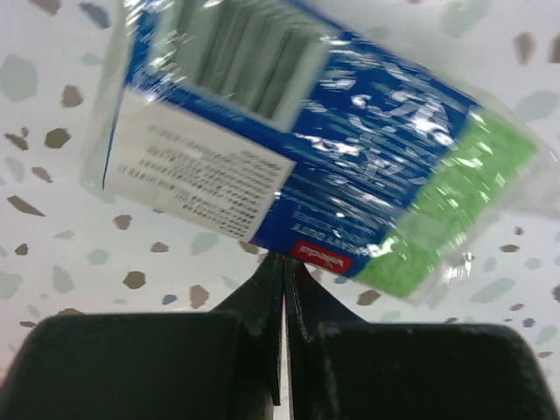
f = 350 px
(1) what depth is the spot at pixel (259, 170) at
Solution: 10.0 centimeters
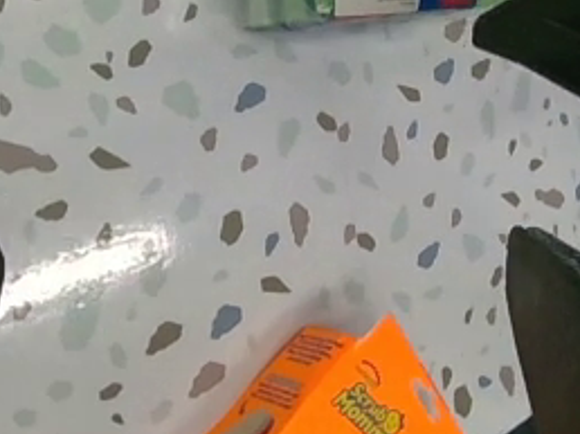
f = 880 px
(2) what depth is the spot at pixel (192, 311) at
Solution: 39.7 centimeters
